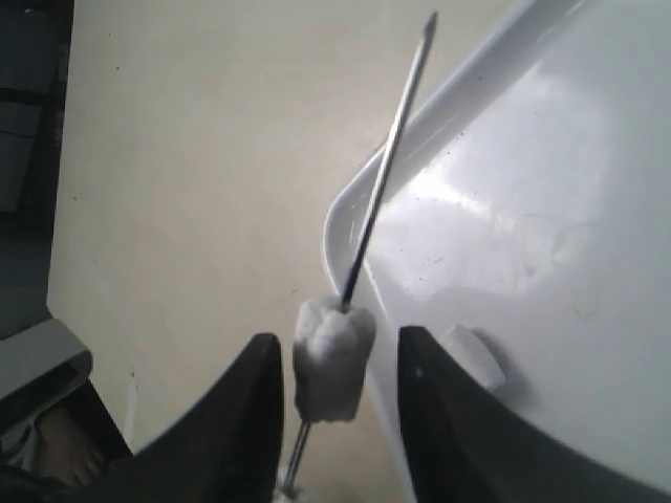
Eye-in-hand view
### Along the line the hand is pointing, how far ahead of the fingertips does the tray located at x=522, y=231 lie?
6.8 cm

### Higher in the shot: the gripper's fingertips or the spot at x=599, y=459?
the gripper's fingertips

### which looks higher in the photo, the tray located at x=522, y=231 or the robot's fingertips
the tray located at x=522, y=231

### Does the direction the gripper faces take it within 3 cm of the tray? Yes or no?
no

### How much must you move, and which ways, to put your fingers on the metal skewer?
right by 3.9 cm / up by 7.6 cm / forward by 12.8 cm

